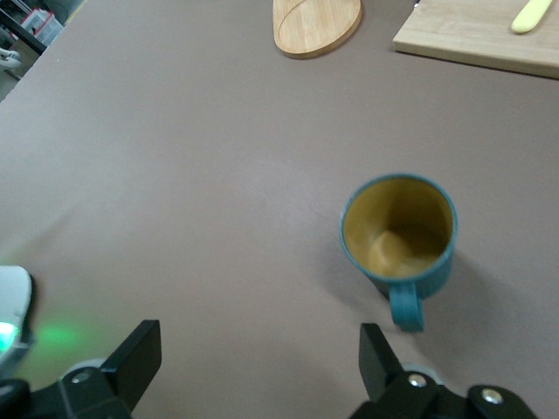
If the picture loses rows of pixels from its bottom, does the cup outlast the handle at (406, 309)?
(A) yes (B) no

(A)

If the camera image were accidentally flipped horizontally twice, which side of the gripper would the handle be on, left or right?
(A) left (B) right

(B)

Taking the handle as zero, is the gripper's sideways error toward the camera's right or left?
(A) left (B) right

(A)

